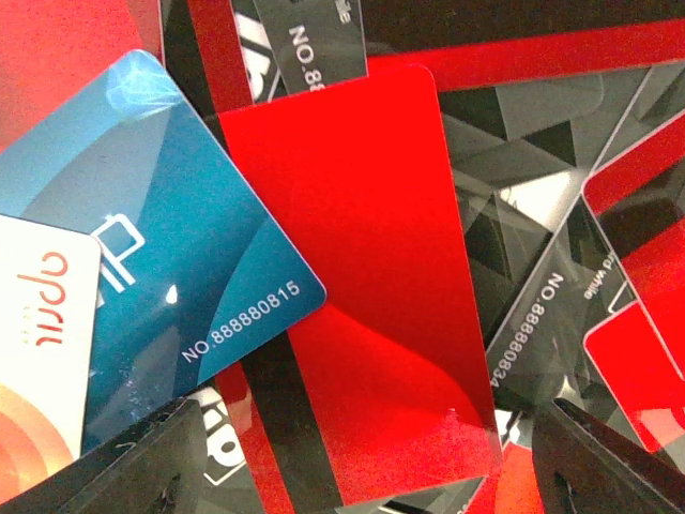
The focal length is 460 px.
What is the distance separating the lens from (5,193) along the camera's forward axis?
3.20 inches

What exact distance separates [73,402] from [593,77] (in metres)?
0.115

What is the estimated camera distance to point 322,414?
0.096m

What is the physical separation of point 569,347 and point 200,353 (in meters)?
0.075

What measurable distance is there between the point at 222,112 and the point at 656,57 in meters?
0.077

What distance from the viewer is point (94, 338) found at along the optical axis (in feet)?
0.292

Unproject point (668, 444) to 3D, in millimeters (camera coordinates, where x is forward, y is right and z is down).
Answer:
(102, 75, 43)

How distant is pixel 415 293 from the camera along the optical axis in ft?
0.291

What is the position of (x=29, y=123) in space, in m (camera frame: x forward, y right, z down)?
(0.079, -0.052, -0.022)

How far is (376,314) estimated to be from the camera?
90 mm

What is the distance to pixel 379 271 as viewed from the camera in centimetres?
8.7

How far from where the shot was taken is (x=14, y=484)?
99 millimetres

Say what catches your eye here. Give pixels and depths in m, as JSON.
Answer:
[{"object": "red card", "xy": [356, 278], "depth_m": 0.088}]

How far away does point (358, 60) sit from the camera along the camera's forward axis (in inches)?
3.03

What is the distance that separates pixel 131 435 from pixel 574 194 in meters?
0.091
